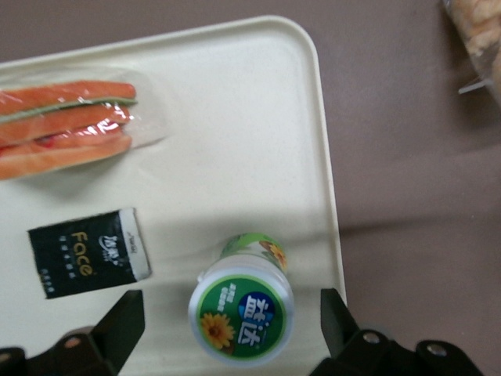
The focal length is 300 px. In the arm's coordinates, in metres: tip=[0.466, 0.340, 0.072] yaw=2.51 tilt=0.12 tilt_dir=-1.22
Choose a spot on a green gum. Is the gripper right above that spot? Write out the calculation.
Green gum: at (241, 308)
Where the gripper would land: (234, 292)
Gap right in the image ≈ 0.004 m
Gap up in the image ≈ -0.006 m
Image right, in the arm's axes = (cos(yaw), sin(yaw)) = (cos(2.51), sin(2.51)) = (-0.807, 0.590)
Image up, in the arm's axes = (-sin(yaw), cos(yaw)) = (-0.590, -0.807)
Move = gap right × image right + gap up × image up = 0.004 × (-0.807, 0.590) + (-0.006) × (-0.590, -0.807) = (0.000, 0.007) m
Goal = tip + move = (0.466, 0.340) + (0.000, 0.007) = (0.466, 0.347) m
Distance to move = √(0.000² + 0.007²) = 0.007 m
Lined up (within 0.02 m)? 0.007 < 0.02, so yes
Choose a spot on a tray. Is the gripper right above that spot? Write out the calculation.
Tray: at (313, 117)
Where the gripper would land: (234, 292)
Gap right in the image ≈ 0.048 m
Gap up in the image ≈ 0.099 m
Image right, in the arm's axes = (cos(yaw), sin(yaw)) = (cos(2.51), sin(2.51)) = (-0.807, 0.590)
Image up, in the arm's axes = (-sin(yaw), cos(yaw)) = (-0.590, -0.807)
Move = gap right × image right + gap up × image up = 0.048 × (-0.807, 0.590) + 0.099 × (-0.590, -0.807) = (-0.097, -0.052) m
Goal = tip + move = (0.466, 0.340) + (-0.097, -0.052) = (0.369, 0.288) m
Distance to move = √((-0.097)² + (-0.052)²) = 0.110 m
Lined up (within 0.02 m)? 0.110 ≥ 0.02, so no
